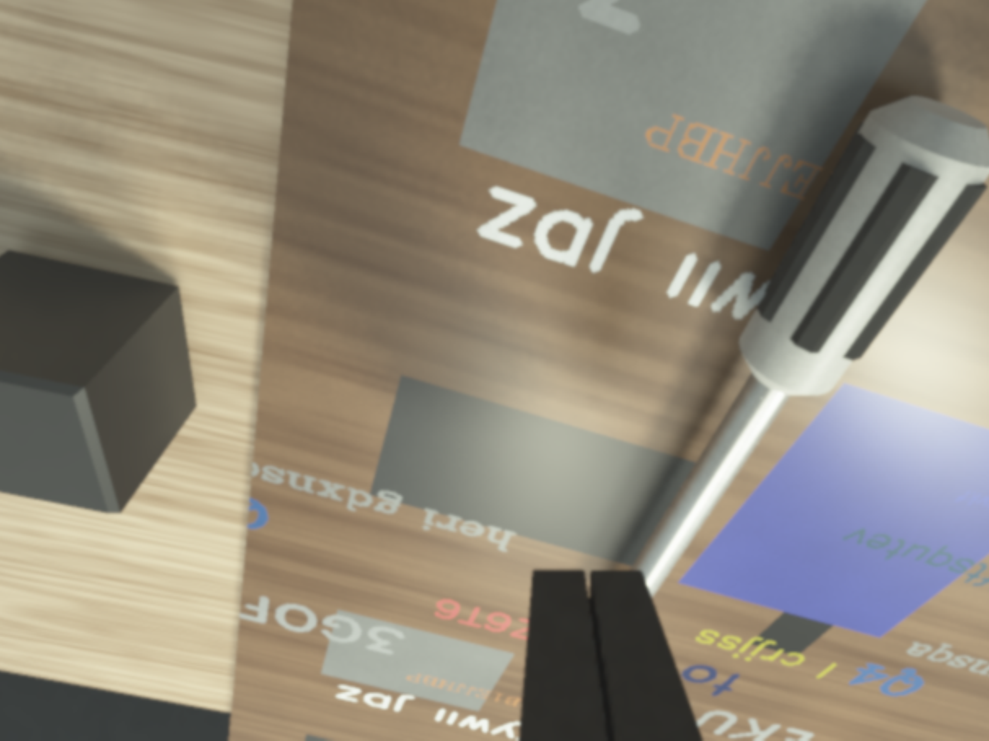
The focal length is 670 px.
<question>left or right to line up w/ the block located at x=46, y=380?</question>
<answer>left</answer>
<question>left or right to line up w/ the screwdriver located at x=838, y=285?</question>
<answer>right</answer>
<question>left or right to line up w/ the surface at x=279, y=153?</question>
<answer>left</answer>
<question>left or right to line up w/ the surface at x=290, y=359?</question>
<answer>left</answer>
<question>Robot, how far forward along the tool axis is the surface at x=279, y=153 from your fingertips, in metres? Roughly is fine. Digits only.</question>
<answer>0.01</answer>
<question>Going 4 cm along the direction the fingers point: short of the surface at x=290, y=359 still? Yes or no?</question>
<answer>no</answer>
